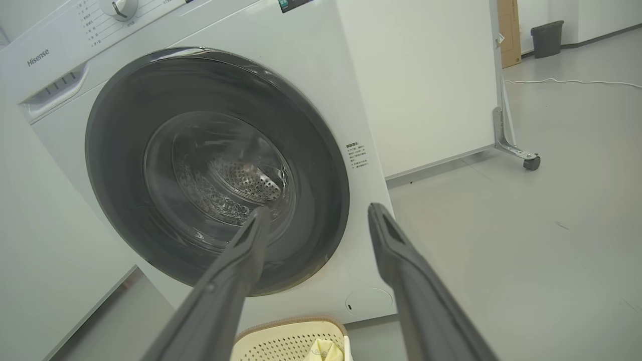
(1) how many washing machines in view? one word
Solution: One
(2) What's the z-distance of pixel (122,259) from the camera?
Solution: around 1.220 metres
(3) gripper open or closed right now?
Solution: Open
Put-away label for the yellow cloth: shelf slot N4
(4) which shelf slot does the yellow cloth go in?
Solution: The yellow cloth goes in shelf slot N4.
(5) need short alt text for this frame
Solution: Gripper facing a front-load washing machine
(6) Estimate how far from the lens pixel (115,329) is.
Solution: around 0.969 metres
